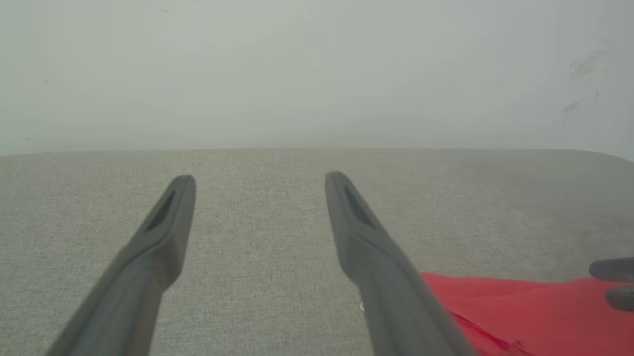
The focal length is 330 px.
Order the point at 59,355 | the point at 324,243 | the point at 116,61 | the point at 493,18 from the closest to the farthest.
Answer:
the point at 59,355 → the point at 324,243 → the point at 116,61 → the point at 493,18

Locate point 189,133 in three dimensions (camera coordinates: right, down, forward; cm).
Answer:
(-24.3, -8.6, 60.2)

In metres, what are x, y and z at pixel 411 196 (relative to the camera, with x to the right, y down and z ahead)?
(0.106, 0.020, 0.397)

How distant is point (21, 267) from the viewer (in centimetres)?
24.1

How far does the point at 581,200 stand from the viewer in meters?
0.440

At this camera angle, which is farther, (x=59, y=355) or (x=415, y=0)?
(x=415, y=0)

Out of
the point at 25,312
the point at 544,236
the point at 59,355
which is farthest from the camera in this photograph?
the point at 544,236

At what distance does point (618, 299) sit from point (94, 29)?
2.151 feet

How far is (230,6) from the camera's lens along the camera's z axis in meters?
0.505

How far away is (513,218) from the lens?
384 millimetres

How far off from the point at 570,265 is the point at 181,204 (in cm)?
37.2

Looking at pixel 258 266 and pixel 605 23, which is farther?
pixel 605 23

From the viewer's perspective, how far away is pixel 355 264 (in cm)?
8.2

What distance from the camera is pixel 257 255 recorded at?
28.8cm

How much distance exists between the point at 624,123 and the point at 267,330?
100.1 centimetres

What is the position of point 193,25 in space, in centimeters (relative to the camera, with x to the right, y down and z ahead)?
(-20.0, -25.0, 50.7)

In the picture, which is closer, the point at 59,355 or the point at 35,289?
the point at 59,355

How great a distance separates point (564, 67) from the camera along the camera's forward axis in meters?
0.717

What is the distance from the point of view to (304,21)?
545 millimetres

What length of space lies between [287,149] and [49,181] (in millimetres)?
299

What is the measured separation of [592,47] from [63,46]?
997 mm

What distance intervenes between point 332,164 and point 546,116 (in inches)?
23.47

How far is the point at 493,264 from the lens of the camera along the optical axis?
31.9cm
